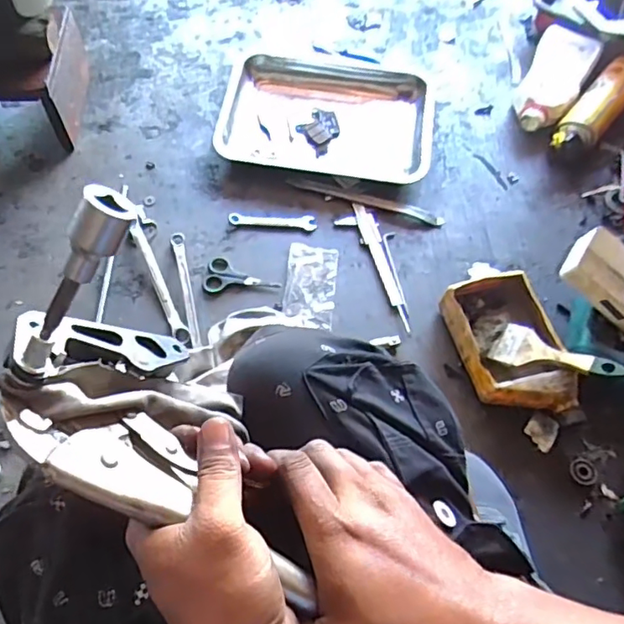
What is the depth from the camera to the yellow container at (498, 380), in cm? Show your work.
Edge pixels: (491, 275), (556, 413)
Real size across the line of sight ≈ 20.7 cm
Size in the image = √((556 − 491)² + (413 − 275)²) = 153 px
Focal length ≈ 570 px
Distance from the camera = focal length × real size ÷ size in the image = 570 × 20.7 ÷ 153 = 77.1 cm
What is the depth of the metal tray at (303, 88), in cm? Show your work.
Edge pixels: (220, 106), (433, 133)
Real size across the line of sight ≈ 37.5 cm
Size in the image = √((433 − 220)² + (133 − 106)²) = 215 px
Distance from the camera = focal length × real size ÷ size in the image = 570 × 37.5 ÷ 215 = 99.4 cm
